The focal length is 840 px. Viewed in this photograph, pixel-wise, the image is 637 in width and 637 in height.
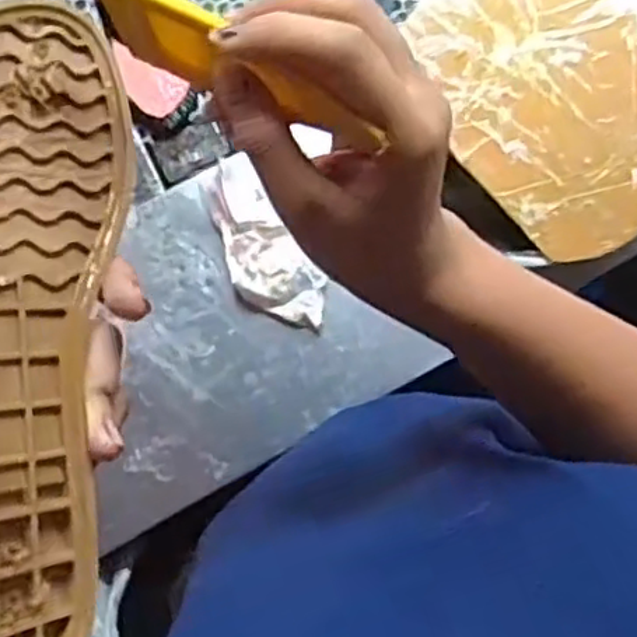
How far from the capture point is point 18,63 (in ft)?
1.02

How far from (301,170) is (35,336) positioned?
0.363 feet

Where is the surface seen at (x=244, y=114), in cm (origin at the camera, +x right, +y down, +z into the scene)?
(-2.5, -6.9, 27.6)

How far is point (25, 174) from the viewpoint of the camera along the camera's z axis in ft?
1.00

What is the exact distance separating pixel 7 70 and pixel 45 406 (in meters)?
0.13

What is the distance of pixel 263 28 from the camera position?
25.7 cm

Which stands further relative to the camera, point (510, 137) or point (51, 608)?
point (510, 137)

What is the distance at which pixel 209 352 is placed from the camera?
2.264 feet

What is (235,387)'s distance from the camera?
68.8 centimetres

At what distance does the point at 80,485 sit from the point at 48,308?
6.2 centimetres

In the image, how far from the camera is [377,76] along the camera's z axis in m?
0.26

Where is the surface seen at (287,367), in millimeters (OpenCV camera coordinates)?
(-26, 37, 688)

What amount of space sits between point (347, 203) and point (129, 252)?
45.6 cm

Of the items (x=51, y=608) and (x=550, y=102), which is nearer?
(x=51, y=608)

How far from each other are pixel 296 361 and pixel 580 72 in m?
0.32

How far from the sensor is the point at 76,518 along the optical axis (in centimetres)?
29.7

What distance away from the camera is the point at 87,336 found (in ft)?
1.02

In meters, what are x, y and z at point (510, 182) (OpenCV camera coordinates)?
(0.145, -0.104, 0.632)

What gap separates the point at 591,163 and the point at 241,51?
440 mm

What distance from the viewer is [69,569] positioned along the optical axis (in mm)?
293
